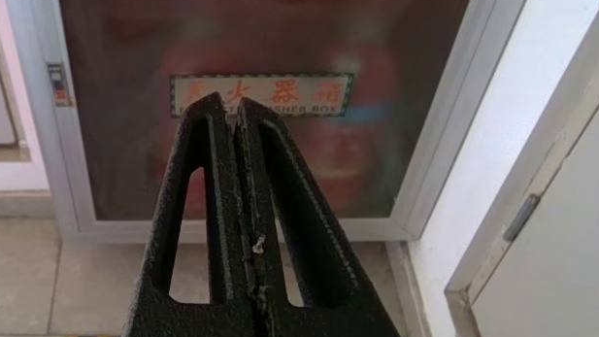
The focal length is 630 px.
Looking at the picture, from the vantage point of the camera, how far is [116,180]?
3.566 feet

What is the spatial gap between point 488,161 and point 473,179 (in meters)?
0.06

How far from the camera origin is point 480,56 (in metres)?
0.97

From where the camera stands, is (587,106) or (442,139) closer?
(587,106)

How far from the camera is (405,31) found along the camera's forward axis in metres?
0.93

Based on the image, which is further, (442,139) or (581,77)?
(442,139)

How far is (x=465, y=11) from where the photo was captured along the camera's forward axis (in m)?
0.92

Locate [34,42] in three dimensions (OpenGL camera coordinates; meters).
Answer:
(-0.375, 0.179, -0.846)

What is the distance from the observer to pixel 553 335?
0.92m

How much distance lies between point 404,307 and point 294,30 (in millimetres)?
684

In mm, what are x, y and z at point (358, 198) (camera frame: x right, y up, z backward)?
(102, -54, -1209)

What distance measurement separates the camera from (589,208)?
841 millimetres

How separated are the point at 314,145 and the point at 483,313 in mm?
381

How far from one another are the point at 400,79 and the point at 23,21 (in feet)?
1.84

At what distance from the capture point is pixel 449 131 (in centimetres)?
108.9

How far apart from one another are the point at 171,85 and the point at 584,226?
22.65 inches

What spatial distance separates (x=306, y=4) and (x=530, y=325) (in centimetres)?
54.8

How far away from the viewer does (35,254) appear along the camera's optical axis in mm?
1331

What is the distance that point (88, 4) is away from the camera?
0.82 m

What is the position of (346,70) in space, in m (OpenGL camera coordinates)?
(0.066, 0.147, -0.972)
